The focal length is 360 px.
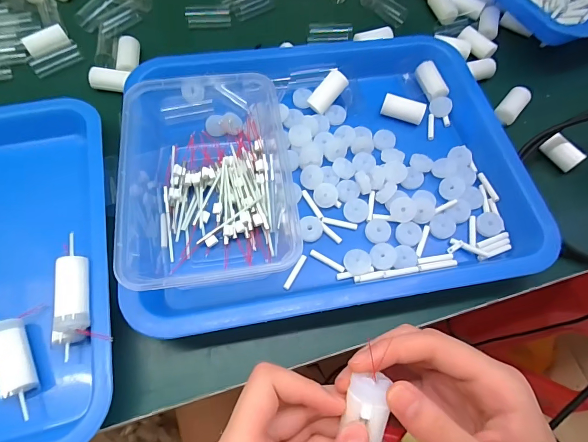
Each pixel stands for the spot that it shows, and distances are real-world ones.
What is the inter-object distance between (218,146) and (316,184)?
0.309 feet

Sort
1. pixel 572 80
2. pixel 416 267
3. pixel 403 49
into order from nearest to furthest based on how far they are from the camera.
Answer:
pixel 416 267 → pixel 403 49 → pixel 572 80

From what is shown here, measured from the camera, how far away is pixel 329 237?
300 millimetres

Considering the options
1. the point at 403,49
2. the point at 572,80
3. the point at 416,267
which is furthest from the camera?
the point at 572,80

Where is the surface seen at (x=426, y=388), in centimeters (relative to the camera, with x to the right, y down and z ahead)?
(7.7, 9.7, 21.1)

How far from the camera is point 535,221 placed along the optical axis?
289 millimetres

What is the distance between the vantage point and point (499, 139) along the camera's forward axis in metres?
0.319

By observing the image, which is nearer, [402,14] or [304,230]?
[304,230]

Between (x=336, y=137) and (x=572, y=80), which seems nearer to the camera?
(x=336, y=137)

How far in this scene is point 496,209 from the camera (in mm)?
316

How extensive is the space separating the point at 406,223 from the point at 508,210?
9.1cm

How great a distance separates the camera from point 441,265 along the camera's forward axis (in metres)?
0.290

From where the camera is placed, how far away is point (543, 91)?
0.401m

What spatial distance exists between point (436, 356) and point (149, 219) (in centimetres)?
23.4

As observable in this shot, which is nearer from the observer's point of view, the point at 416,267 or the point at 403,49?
the point at 416,267

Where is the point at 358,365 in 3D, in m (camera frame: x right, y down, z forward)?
(0.032, 0.071, 0.178)

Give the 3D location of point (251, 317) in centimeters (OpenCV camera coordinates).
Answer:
(-2.8, 6.5, 24.6)

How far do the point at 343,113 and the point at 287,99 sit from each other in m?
0.058

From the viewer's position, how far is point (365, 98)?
0.363 m

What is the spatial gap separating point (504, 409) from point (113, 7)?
1.649ft

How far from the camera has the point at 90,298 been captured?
9.87 inches

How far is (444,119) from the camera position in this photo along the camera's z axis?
0.365 m

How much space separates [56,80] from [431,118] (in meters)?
0.386
